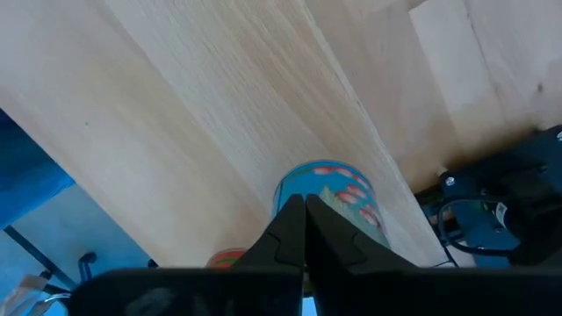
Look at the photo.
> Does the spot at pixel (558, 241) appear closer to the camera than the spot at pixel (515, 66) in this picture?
Yes.
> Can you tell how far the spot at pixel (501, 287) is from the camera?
34 mm.
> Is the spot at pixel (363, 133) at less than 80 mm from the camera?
No.
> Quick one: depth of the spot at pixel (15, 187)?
617 mm.
